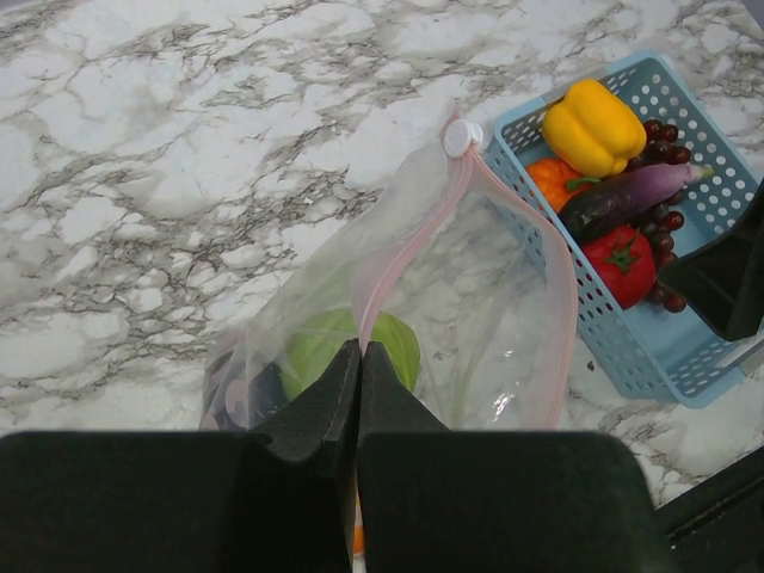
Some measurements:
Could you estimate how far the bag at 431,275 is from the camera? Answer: About 0.459 m from the camera.
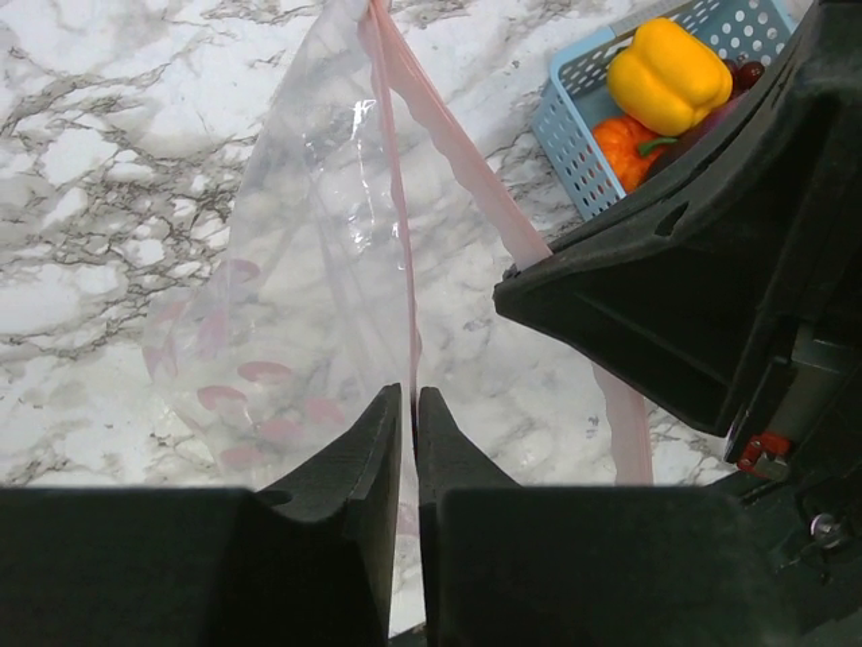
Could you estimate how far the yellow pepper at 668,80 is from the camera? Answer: About 0.392 m from the camera.
